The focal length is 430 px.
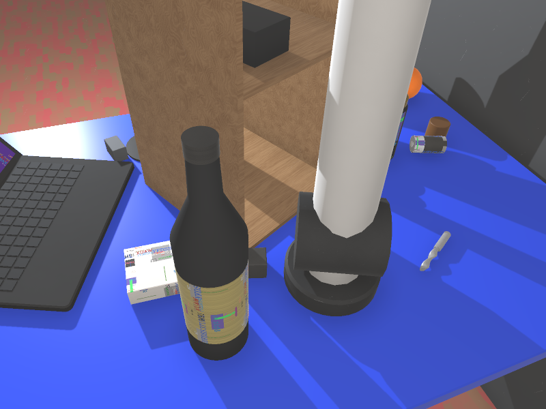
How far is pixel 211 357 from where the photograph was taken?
52.2 cm

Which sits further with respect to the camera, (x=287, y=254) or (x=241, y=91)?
(x=287, y=254)

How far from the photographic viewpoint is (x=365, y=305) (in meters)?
0.581

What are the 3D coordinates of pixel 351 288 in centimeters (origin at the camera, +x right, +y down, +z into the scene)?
(10.2, 11.0, 56.7)

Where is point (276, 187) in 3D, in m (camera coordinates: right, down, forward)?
(0.005, -0.029, 0.744)

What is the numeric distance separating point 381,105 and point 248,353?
13.05 inches

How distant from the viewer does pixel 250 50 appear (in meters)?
0.492

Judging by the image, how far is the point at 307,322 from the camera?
56.9 cm

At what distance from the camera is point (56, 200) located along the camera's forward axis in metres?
0.695

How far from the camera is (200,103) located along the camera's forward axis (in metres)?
0.509

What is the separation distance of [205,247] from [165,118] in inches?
10.31

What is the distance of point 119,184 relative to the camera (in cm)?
73.0

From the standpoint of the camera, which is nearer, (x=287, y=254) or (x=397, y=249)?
(x=287, y=254)

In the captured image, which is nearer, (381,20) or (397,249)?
(381,20)

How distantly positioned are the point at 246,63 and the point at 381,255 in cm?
27.4

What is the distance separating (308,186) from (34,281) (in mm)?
438

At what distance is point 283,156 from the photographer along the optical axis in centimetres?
80.8
